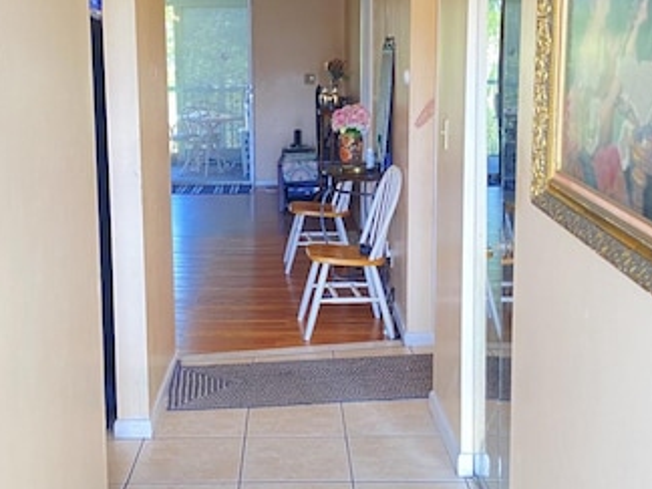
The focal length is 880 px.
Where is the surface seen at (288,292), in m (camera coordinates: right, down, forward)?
(-0.23, 0.29, 5.29)

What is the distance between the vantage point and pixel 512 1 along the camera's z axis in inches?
95.1

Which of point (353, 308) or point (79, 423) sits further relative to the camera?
point (353, 308)

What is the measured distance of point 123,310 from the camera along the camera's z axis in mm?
3251

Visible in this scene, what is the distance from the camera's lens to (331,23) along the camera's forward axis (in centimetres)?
897

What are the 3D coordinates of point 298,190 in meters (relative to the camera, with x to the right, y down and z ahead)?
(-0.25, -0.49, 7.89)

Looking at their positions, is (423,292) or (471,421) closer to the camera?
(471,421)

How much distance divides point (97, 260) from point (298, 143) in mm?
6725

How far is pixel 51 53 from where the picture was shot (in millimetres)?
1948

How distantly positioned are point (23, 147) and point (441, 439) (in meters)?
2.09

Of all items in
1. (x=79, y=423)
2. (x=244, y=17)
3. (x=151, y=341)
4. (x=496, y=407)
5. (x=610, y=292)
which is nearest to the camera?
(x=610, y=292)

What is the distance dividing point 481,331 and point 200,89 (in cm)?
701

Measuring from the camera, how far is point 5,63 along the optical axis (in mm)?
1611

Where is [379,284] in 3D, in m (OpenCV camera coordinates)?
(0.27, 0.20, 4.59)

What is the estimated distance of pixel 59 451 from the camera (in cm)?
204

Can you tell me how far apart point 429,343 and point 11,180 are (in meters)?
2.94

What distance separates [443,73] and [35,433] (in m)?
2.06

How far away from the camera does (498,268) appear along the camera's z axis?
270cm

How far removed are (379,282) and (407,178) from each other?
0.66 m

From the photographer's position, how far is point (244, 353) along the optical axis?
13.9ft

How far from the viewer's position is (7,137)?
5.34 ft

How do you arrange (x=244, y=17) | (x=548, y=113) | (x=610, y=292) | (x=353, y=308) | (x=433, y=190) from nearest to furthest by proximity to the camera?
(x=610, y=292) → (x=548, y=113) → (x=433, y=190) → (x=353, y=308) → (x=244, y=17)

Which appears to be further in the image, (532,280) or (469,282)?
(469,282)
